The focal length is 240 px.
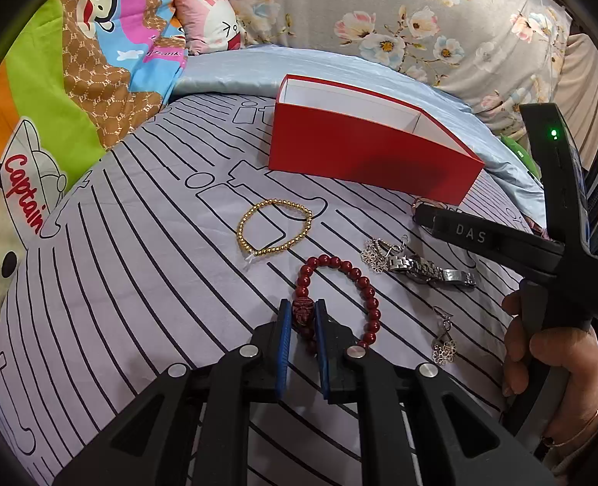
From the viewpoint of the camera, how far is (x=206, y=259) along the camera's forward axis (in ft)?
0.46

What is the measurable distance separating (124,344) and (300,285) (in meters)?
0.11

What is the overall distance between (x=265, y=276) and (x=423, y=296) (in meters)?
0.11

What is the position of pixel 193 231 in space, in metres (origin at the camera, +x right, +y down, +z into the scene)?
(-0.072, -0.008, 0.150)

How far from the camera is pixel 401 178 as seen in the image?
0.697 feet

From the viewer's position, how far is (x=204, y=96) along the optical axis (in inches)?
13.53

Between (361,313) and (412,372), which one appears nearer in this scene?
(412,372)

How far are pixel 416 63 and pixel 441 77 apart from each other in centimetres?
15.7

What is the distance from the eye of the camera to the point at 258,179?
198mm

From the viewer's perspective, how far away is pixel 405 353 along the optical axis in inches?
4.69

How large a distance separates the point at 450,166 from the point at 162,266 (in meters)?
0.26

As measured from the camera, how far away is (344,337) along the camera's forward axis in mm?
88

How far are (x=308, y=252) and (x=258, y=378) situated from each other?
98 mm

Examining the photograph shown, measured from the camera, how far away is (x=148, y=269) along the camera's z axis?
0.12 meters

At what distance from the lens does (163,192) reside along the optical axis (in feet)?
0.55

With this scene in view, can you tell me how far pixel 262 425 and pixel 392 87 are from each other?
86.0 centimetres

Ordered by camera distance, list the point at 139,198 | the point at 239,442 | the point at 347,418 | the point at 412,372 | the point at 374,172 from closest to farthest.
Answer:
the point at 239,442 < the point at 412,372 < the point at 347,418 < the point at 139,198 < the point at 374,172

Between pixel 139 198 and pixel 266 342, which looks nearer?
pixel 266 342

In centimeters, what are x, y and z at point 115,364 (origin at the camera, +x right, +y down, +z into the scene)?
(-9.8, 6.4, 8.4)

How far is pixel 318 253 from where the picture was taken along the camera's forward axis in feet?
0.52

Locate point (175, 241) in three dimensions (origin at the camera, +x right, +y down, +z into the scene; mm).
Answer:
(-82, -1, 142)

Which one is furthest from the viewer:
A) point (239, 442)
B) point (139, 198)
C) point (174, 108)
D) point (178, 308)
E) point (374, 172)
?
point (174, 108)

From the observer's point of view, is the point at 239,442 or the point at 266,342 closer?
the point at 239,442
